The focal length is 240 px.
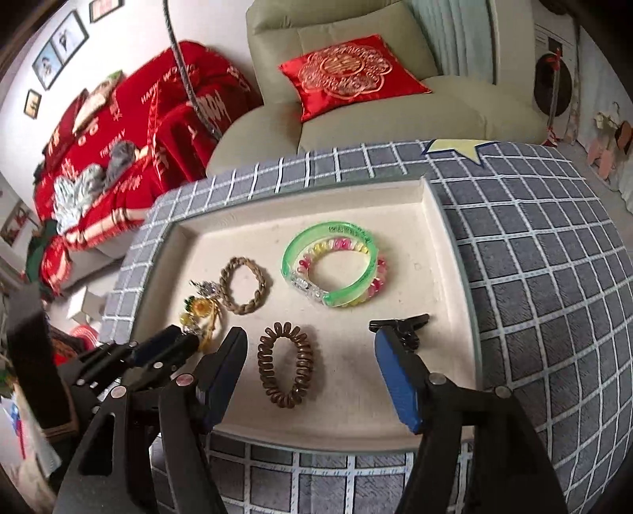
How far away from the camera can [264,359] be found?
0.17 metres

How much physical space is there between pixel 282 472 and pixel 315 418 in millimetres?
52

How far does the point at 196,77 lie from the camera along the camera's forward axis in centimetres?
79.2

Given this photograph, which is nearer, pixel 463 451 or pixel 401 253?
pixel 463 451

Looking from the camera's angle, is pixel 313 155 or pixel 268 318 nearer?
pixel 268 318

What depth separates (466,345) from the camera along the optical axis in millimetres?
126

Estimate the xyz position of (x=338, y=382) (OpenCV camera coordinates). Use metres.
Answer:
(0.019, 0.078, 0.155)

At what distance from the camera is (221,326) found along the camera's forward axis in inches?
8.01

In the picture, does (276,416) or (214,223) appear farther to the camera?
(214,223)

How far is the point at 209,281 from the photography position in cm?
23.1

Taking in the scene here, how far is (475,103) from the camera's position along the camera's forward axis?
0.44 metres

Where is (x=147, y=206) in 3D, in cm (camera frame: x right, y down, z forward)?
(-67.2, -26.4, 82.2)

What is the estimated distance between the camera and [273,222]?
0.837 feet

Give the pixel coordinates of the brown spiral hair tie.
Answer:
(285, 370)

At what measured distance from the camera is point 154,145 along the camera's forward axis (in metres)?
0.62

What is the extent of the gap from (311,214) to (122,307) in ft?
0.94

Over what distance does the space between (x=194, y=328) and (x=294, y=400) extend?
0.12 meters

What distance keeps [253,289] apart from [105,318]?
267mm
